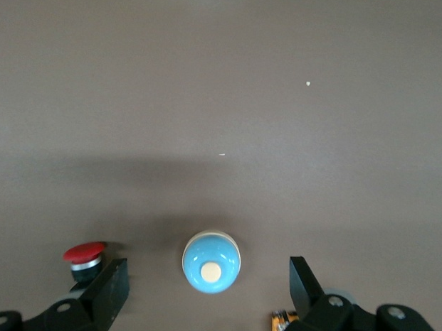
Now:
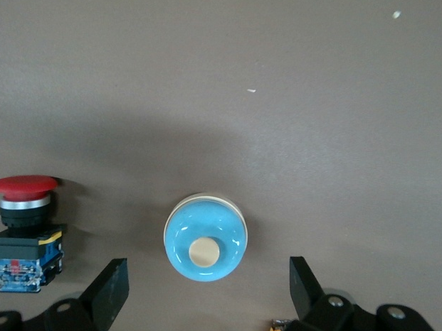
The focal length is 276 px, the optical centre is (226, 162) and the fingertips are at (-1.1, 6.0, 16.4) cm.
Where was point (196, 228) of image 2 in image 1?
[203, 256]
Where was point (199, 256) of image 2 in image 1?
[208, 275]
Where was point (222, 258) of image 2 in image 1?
[224, 274]
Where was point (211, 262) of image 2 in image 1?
[217, 278]
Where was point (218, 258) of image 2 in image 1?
[221, 274]
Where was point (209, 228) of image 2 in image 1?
[211, 254]
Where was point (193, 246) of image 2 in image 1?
[203, 269]
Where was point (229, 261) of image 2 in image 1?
[229, 274]
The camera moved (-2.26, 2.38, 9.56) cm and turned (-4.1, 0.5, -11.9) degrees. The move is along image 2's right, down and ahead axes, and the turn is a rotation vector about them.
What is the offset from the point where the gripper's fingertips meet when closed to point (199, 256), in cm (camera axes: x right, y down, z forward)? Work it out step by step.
Match in image 1: (208, 275)
Lens distortion: small
Without the rotation = (208, 275) rotated by (4.1, -0.5, 11.9) degrees = (186, 247)
Parallax in x = 186 − 199 = -13 px
Pixels from centre = 186 − 226 = -40 px
Depth = (focal length × move right − pixels from centre × move ahead) / parallax = (276 × (-2.26) − (-40) × 9.56) / (-13) = (-623.76 − (-382.4)) / (-13) = -241.36 / (-13) = 18.6 cm
Right of the camera = (x − centre x) × depth / focal length = (199 − 226) × 18.6 / 276 = -1.8 cm
Down from the camera = (y − centre y) × depth / focal length = (256 − 162) × 18.6 / 276 = 6.3 cm
From the fingertips = (right, down, depth) − fingertips = (-1.8, 6.3, 18.6) − (-1.1, 6.0, 16.4) = (-0.7, 0.3, 2.2) cm
Between the fingers? no
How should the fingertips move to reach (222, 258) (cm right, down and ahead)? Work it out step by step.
Match in image 1: (224, 274)
Lens distortion: small
Without the rotation = (224, 274) rotated by (4.1, -0.5, 11.9) degrees = (201, 249)
Parallax in x = 201 − 222 = -21 px
Pixels from centre = 201 − 226 = -25 px
Depth = (focal length × move right − pixels from centre × move ahead) / parallax = (276 × (-2.26) − (-25) × 9.56) / (-21) = (-623.76 − (-239)) / (-21) = -384.76 / (-21) = 18.3 cm
Right of the camera = (x − centre x) × depth / focal length = (222 − 226) × 18.3 / 276 = -0.3 cm
Down from the camera = (y − centre y) × depth / focal length = (258 − 162) × 18.3 / 276 = 6.4 cm
From the fingertips = (right, down, depth) − fingertips = (-0.3, 6.4, 18.3) − (-1.1, 6.0, 16.4) = (0.8, 0.4, 1.9) cm
Between the fingers? no
